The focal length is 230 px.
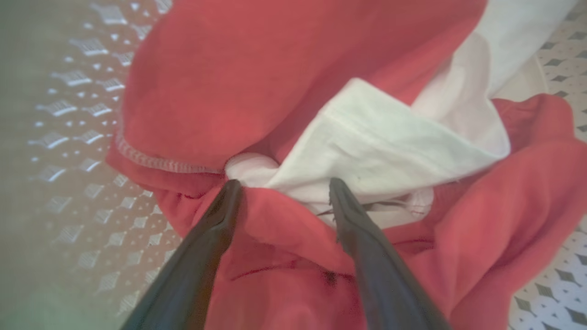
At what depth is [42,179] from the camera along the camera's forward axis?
0.194m

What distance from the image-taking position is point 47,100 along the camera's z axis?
0.186m

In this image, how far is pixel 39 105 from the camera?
0.616 ft

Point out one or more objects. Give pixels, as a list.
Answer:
- clothing (220, 82)
